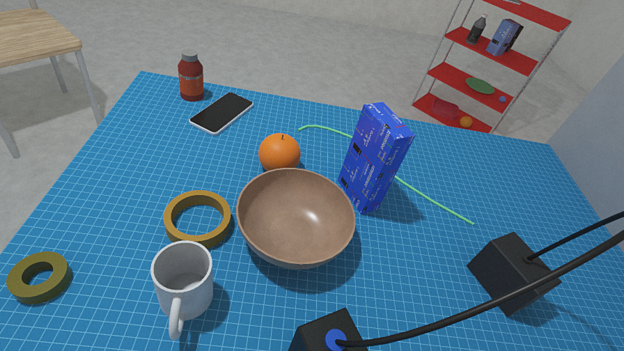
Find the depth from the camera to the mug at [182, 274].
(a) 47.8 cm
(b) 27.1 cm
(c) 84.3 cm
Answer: (a)
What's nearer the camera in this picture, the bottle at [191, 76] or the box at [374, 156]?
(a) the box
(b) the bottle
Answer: (a)
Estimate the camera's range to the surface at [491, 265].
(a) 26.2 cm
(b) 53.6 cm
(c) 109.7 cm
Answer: (b)
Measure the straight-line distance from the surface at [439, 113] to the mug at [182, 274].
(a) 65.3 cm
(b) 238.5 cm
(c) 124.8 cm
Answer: (b)
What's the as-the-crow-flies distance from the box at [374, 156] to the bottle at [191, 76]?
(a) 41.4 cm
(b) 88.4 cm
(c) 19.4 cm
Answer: (a)
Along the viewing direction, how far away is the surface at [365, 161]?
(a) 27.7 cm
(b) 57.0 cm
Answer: (b)
